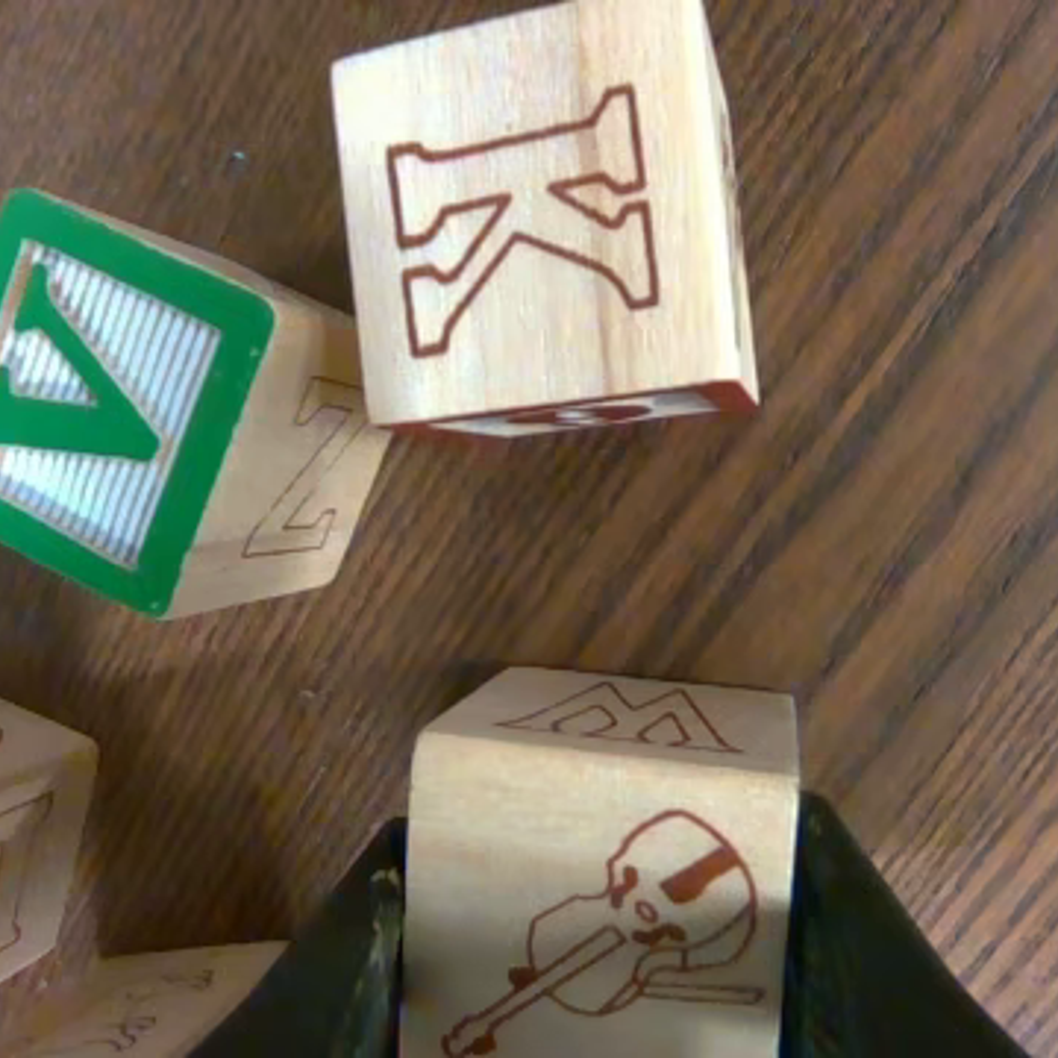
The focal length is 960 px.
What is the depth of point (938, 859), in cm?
9.7
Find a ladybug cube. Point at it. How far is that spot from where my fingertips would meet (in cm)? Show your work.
Where the fingertips would meet: pixel (570, 868), depth ≈ 9.5 cm
Ladybug cube: pixel (601, 783), depth ≈ 7.5 cm
Ahead = object depth - fingertip depth = 7.5 - 9.5 = -2.0 cm
Right of the fingertips ≈ 0.3 cm
Down from the fingertips ≈ -1.4 cm
Distance = √(ahead² + right² + down²) = √((-2.0)² + 0.3² + (-1.4)²) = 2.5 cm
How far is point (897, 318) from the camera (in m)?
0.096
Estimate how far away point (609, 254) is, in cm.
7.3
